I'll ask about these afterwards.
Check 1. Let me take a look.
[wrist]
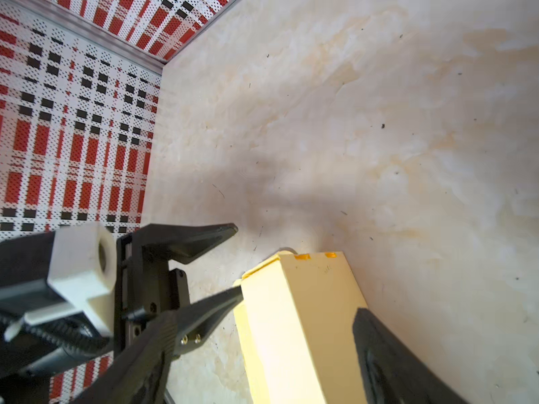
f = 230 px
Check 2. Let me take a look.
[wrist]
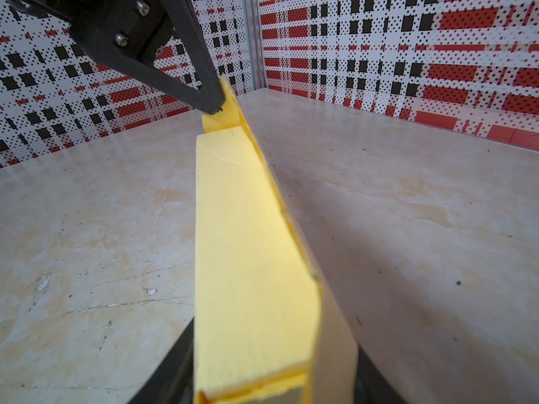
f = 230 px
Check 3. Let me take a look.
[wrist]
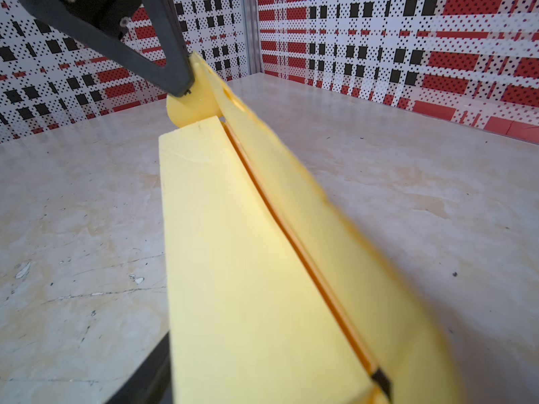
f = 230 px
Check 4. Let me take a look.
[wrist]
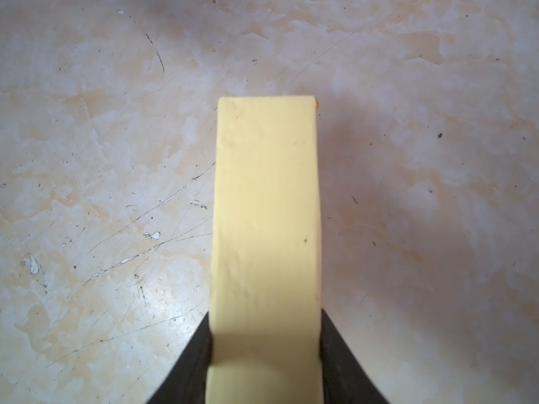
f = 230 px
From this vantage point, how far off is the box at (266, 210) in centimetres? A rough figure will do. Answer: 8 cm
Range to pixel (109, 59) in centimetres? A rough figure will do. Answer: 22 cm
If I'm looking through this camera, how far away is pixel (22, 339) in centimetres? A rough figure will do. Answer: 19 cm
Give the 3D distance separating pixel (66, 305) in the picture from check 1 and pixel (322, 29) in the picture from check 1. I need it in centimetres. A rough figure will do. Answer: 34 cm
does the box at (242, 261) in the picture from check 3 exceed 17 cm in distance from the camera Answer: nope
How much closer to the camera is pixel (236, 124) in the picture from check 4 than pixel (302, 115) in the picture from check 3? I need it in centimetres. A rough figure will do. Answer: 33 cm
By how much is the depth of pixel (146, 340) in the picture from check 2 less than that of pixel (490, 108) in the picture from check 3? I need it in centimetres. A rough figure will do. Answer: 20 cm
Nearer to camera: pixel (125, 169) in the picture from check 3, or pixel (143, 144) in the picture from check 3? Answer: pixel (125, 169) in the picture from check 3
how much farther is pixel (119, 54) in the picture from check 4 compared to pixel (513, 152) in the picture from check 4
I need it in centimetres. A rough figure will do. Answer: 4 cm
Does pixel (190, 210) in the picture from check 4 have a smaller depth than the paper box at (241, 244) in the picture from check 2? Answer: nope
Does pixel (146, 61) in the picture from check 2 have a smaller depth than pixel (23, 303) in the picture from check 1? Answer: nope
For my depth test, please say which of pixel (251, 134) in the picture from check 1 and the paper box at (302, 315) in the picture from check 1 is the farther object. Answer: pixel (251, 134) in the picture from check 1
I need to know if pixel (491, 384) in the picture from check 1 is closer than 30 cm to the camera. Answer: yep
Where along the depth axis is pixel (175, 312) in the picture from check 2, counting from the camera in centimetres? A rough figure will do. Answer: 18 cm
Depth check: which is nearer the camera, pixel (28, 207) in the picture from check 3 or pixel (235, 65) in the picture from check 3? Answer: pixel (28, 207) in the picture from check 3
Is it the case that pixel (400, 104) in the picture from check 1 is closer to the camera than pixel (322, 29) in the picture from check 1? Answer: yep
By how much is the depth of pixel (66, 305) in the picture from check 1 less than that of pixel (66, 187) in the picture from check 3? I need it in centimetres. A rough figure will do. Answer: 18 cm
